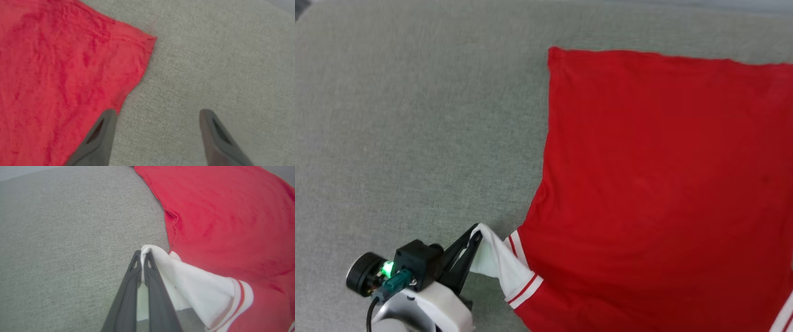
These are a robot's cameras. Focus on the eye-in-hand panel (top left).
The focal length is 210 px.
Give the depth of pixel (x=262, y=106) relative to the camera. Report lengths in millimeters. Depth: 233 millimeters.
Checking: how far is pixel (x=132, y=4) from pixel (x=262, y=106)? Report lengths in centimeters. My estimate is 18.1 centimeters.
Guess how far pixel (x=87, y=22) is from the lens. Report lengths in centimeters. 22.4 centimeters or so.
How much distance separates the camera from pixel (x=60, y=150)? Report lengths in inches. Depth: 7.9 inches.
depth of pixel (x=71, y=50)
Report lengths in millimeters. It's 217 millimeters away.
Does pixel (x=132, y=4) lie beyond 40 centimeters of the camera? no
